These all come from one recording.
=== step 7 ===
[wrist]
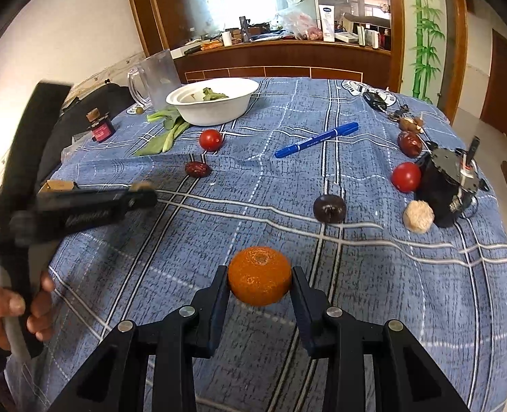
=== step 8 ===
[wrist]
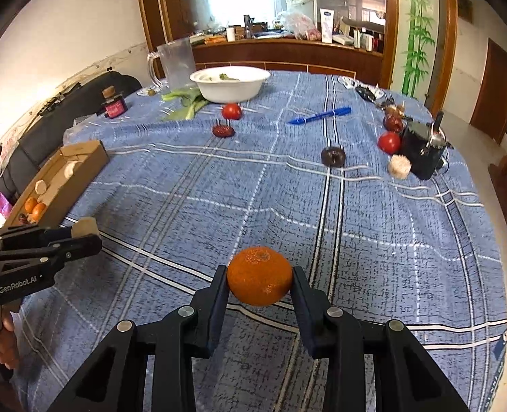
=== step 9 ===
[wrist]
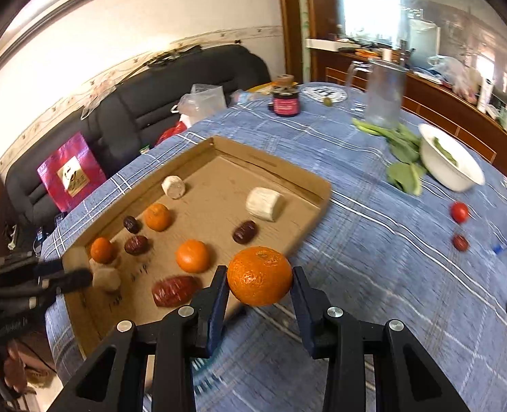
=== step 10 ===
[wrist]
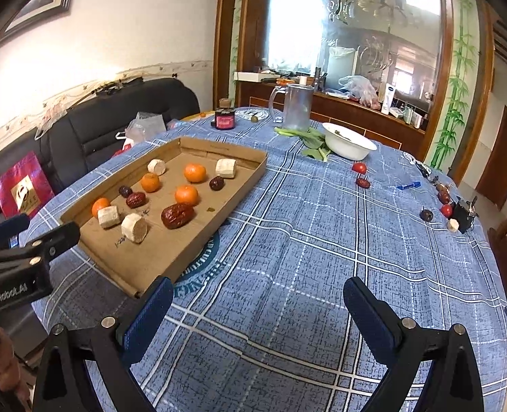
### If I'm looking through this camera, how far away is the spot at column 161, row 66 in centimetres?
Approximately 120.3 cm.

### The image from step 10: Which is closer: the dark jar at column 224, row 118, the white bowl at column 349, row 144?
The nearer one is the white bowl.

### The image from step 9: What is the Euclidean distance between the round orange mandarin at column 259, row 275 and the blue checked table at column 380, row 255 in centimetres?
Roughly 15.7 cm.

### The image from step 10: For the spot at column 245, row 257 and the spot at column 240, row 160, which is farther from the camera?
Looks like the spot at column 240, row 160.

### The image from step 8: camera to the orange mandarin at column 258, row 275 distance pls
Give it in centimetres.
It's about 10.0 cm away.

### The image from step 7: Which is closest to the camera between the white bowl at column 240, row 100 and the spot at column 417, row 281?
the spot at column 417, row 281

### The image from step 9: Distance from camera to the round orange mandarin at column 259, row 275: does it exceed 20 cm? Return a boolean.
False

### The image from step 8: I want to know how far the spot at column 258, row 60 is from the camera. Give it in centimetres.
I'd say 79.7 cm.

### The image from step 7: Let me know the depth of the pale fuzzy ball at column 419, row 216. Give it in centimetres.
Its depth is about 13.3 cm.

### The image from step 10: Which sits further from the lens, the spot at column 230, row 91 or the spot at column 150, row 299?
The more distant is the spot at column 230, row 91.

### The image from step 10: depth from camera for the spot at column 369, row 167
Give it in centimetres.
The spot at column 369, row 167 sits about 45.0 cm away.

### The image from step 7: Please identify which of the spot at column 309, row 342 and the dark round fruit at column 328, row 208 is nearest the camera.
The spot at column 309, row 342 is nearer the lens.

